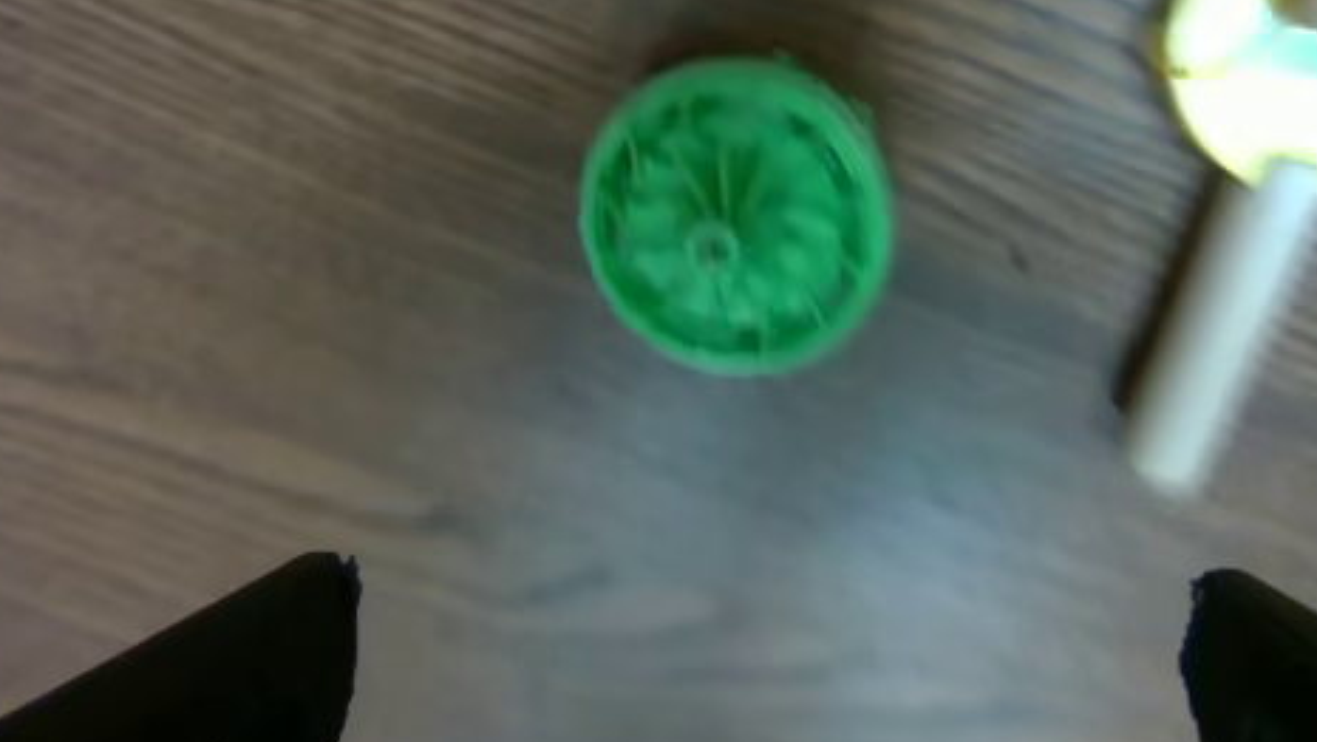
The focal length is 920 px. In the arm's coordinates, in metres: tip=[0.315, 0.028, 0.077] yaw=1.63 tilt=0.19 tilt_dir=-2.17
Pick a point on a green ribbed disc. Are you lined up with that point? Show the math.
Green ribbed disc: at (732, 219)
Going straight down, the gripper lands at: (827, 359)
Gap right in the picture ~ -0.016 m
Gap up in the picture ~ 0.023 m
Picture right, in the arm's axes = (cos(yaw), sin(yaw)) = (cos(1.63), sin(1.63)) = (-0.059, 0.998)
Picture up, in the arm's axes = (-sin(yaw), cos(yaw)) = (-0.998, -0.059)
Move = gap right * picture right + gap up * picture up = -0.016 * (-0.059, 0.998) + 0.023 * (-0.998, -0.059) = (-0.022, -0.017) m
New position = tip + move = (0.315, 0.028) + (-0.022, -0.017) = (0.293, 0.011) m
Length of the move = sqrt((-0.022)**2 + (-0.017)**2) = 0.028 m
Lined up (within 0.02 m)? 0.028 >= 0.02, so no
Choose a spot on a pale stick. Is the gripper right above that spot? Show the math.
Pale stick: at (1227, 332)
Going straight down, the gripper lands at: (827, 359)
Gap right in the picture ~ 0.064 m
Gap up in the picture ~ 0.006 m
Picture right, in the arm's axes = (cos(yaw), sin(yaw)) = (cos(1.63), sin(1.63)) = (-0.059, 0.998)
Picture up, in the arm's axes = (-sin(yaw), cos(yaw)) = (-0.998, -0.059)
Move = gap right * picture right + gap up * picture up = 0.064 * (-0.059, 0.998) + 0.006 * (-0.998, -0.059) = (-0.010, 0.064) m
New position = tip + move = (0.315, 0.028) + (-0.010, 0.064) = (0.305, 0.092) m
Length of the move = sqrt((-0.010)**2 + 0.064**2) = 0.065 m
Lined up (within 0.02 m)? 0.065 >= 0.02, so no
